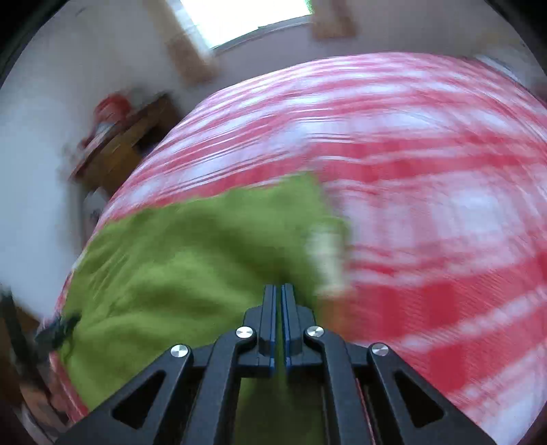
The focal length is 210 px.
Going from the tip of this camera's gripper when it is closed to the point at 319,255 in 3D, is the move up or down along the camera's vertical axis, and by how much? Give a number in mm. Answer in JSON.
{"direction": "up", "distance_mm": 25}

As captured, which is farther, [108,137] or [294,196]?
[108,137]

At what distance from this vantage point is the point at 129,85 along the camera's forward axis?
142.2 cm

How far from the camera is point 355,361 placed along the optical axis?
0.07 meters

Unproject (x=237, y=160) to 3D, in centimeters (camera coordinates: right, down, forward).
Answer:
(-5.1, -10.5, 27.9)

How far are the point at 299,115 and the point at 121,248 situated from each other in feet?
1.15

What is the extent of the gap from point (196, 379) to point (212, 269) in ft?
0.34

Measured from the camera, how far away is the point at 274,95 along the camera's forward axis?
1.466ft

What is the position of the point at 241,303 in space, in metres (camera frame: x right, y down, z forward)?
(-0.021, 0.043, 0.129)

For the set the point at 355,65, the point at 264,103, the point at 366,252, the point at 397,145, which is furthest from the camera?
the point at 355,65

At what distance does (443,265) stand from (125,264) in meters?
0.33

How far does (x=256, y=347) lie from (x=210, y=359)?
0.80 inches

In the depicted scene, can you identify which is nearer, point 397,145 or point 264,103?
point 397,145

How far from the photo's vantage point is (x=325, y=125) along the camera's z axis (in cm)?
25.3

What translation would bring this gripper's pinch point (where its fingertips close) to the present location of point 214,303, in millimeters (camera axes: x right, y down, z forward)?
(-42, 10, 6)

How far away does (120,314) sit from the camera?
0.538 feet

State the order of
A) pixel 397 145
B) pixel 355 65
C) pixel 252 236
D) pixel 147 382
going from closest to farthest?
pixel 147 382, pixel 252 236, pixel 397 145, pixel 355 65

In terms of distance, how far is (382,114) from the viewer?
0.23 m

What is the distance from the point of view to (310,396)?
8.5 cm

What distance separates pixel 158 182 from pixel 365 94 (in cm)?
42.3

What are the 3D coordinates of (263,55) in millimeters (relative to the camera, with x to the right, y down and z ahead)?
(-95, -1559, 1325)

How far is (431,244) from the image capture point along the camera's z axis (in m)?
0.12

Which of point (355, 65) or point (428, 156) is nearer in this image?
point (428, 156)

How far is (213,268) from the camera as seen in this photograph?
15.9cm

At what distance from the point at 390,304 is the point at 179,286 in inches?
6.12

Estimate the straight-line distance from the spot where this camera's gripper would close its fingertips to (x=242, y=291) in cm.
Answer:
2.4

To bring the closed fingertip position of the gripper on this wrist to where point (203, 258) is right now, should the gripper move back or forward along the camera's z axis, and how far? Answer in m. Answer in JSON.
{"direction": "forward", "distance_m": 0.041}
